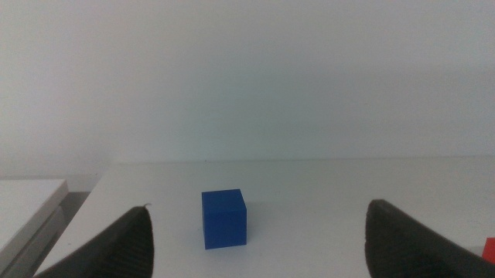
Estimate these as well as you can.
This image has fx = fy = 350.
For alignment with the blue cube, the direction of travel is left.
Along where the gripper points, the separation between its tips and the blue cube is 26 cm.
